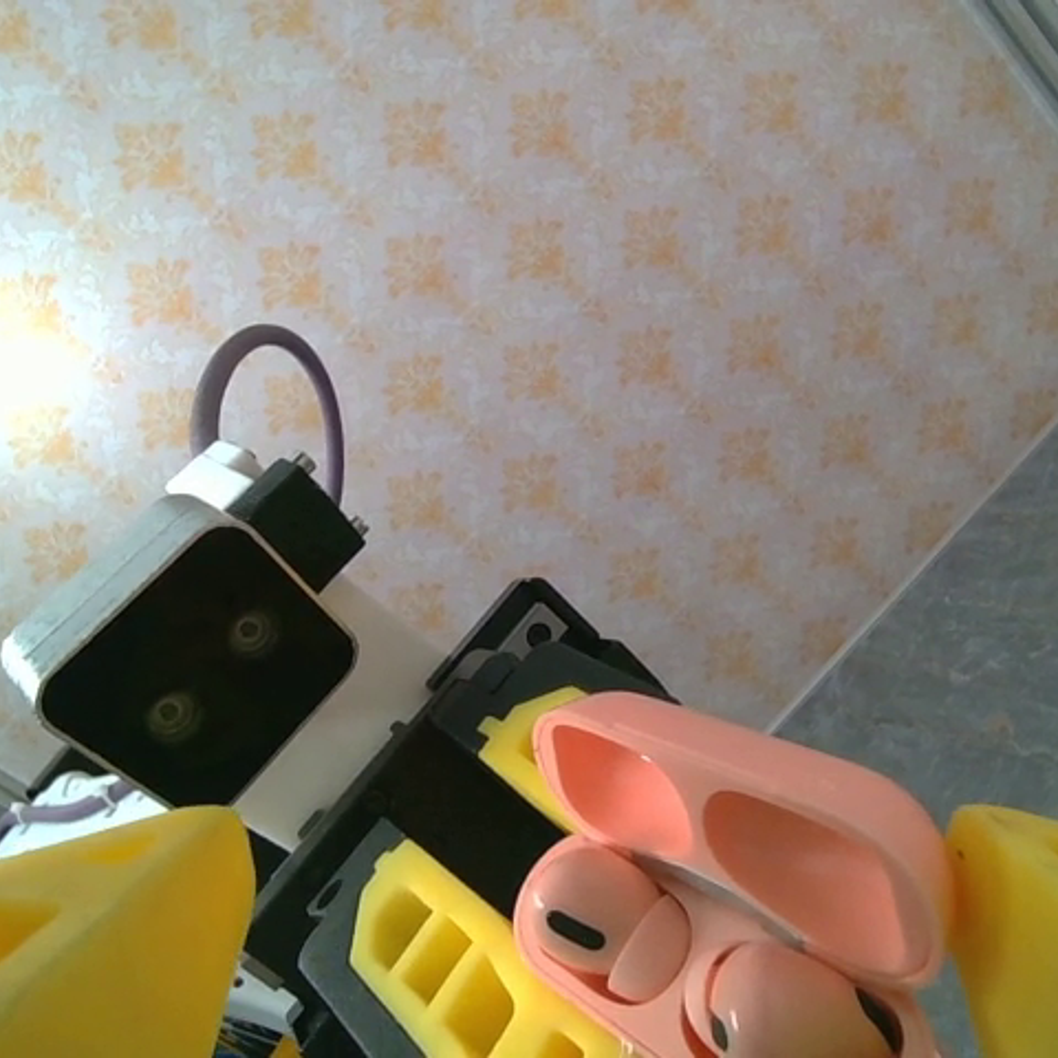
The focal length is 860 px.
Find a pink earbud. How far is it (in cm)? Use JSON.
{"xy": [605, 920], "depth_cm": 10.5}
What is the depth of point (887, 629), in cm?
70.5
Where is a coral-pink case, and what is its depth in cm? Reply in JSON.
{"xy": [774, 838], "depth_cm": 9.7}
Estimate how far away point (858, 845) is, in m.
0.090
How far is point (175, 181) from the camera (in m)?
0.623
